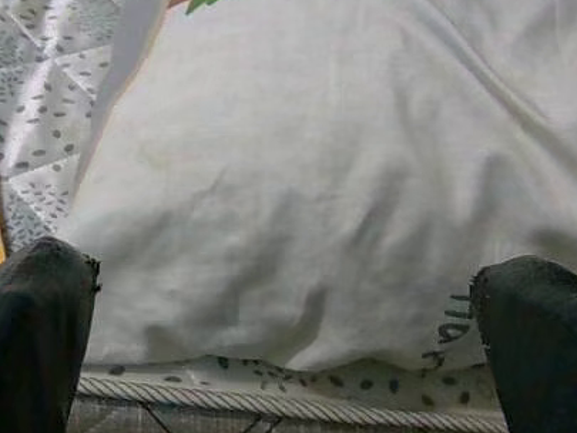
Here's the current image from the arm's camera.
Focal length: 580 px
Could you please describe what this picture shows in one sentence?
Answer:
Two dark gripper fingers are spread apart over a wrinkled white cloth item with some printing on it, lying on a pale, quilted surface with grey speckles.
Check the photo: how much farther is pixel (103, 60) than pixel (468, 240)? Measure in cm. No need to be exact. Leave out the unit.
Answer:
21
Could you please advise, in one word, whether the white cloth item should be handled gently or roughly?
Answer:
Gently
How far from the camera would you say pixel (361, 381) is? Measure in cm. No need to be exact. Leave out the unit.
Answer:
33
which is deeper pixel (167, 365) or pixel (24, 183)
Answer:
pixel (24, 183)
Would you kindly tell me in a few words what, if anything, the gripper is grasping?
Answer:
Nothing, as far as visible
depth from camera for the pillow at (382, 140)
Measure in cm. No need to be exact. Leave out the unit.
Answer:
26
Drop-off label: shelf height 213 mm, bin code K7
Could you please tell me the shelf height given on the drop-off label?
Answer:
213 mm
